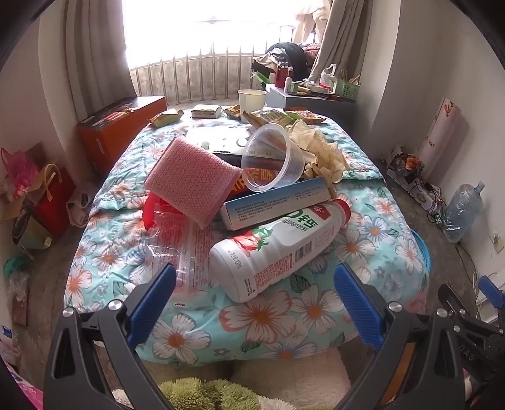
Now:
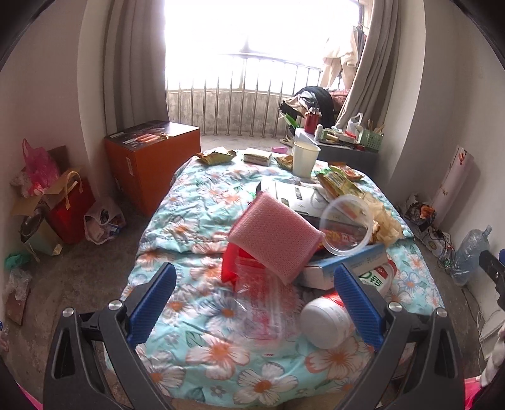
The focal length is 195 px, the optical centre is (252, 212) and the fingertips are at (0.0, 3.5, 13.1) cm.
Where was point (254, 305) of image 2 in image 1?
[165, 250]
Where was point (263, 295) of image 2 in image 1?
[177, 240]
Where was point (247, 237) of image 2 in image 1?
[157, 182]
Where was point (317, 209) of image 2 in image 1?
[242, 147]
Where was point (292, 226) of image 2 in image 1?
[203, 166]
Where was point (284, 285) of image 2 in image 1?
[201, 230]
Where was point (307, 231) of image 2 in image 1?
[220, 168]
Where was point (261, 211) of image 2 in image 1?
[171, 155]
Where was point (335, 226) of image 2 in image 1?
[265, 163]
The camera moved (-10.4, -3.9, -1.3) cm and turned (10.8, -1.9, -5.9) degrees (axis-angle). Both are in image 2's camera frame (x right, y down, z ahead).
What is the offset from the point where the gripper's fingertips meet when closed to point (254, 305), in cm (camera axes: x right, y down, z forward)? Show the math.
In image 1: (165, 250)
Lens distortion: too large to triangulate
Estimated depth ≈ 21.4 cm
Right of the camera ≈ 0.2 cm
Down from the camera ≈ 11.1 cm
From the fingertips = (right, down, depth) - fingertips = (0.2, 11.1, 21.4) - (0.0, 3.5, 13.1) = (0.2, 7.6, 8.3) cm
Between the fingers? no
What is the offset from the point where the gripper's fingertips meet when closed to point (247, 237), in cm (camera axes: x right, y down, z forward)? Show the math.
In image 1: (157, 182)
Lens distortion: too large to triangulate
Estimated depth ≈ 24.7 cm
Right of the camera = (x - centre x) * depth / focal length = (247 - 252) * 24.7 / 195 = -0.6 cm
Down from the camera = (y - centre y) * depth / focal length = (237 - 212) * 24.7 / 195 = 3.2 cm
From the fingertips = (right, down, depth) - fingertips = (-0.6, 3.2, 24.7) - (0.0, 3.5, 13.1) = (-0.6, -0.3, 11.6) cm
Between the fingers? no
